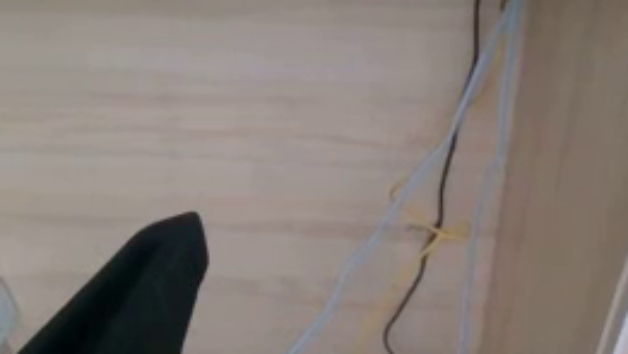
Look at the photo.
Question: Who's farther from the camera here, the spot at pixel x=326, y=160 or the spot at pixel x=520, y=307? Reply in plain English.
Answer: When the spot at pixel x=326, y=160 and the spot at pixel x=520, y=307 are compared by camera distance, the farther is the spot at pixel x=326, y=160.

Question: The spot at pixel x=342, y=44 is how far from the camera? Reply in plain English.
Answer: The estimated depth of the spot at pixel x=342, y=44 from the camera is 0.949 metres.

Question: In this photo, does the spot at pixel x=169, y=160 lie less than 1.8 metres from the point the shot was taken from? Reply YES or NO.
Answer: YES

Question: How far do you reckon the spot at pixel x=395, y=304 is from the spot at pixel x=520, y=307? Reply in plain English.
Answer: The spot at pixel x=520, y=307 lies at a distance from the spot at pixel x=395, y=304 of about 0.427 metres.

